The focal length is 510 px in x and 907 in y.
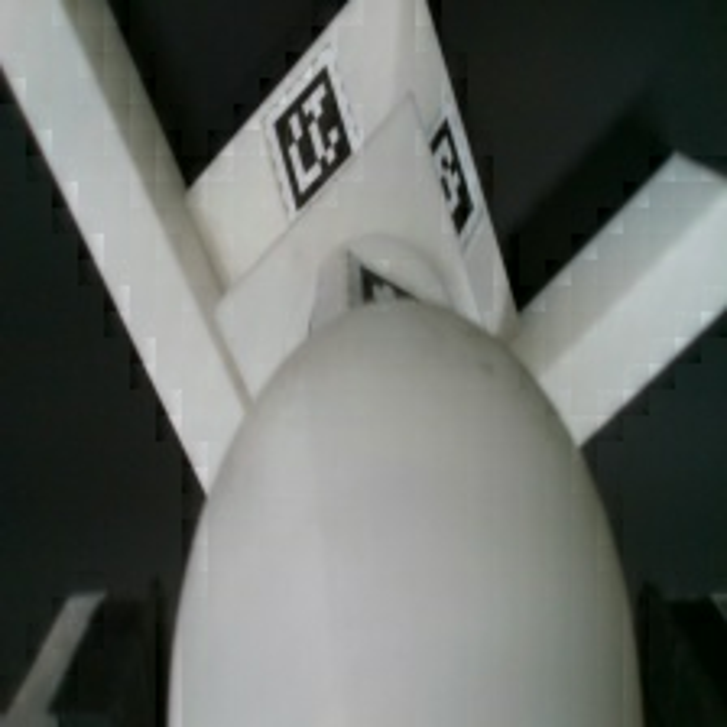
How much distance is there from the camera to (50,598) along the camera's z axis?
207mm

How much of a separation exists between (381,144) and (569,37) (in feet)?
0.310

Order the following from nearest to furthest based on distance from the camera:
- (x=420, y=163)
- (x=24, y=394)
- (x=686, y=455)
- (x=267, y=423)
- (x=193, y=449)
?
1. (x=267, y=423)
2. (x=420, y=163)
3. (x=193, y=449)
4. (x=24, y=394)
5. (x=686, y=455)

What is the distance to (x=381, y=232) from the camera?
120 millimetres

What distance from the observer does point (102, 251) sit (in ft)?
0.489

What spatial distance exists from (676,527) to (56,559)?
25.6cm

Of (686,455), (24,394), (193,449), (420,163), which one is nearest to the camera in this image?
(420,163)

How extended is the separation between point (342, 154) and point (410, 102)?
0.146ft

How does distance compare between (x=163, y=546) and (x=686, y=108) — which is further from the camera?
(x=163, y=546)

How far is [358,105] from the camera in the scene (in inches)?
6.17

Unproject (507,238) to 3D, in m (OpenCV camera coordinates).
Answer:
(0.051, -0.025, 0.188)

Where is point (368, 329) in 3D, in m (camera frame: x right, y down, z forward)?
(0.000, -0.002, 0.063)

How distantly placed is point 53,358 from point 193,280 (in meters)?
0.069

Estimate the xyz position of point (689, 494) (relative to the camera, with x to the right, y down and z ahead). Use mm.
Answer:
(136, 33, 218)

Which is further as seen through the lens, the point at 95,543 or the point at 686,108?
the point at 95,543

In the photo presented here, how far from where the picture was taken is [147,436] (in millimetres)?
196

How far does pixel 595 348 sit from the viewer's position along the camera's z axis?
166 mm

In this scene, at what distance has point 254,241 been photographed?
168mm

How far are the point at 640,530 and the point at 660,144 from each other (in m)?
0.092

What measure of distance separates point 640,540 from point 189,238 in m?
0.194

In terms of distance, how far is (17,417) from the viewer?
0.191 m

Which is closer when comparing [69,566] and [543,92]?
[543,92]

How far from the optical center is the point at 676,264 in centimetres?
16.1
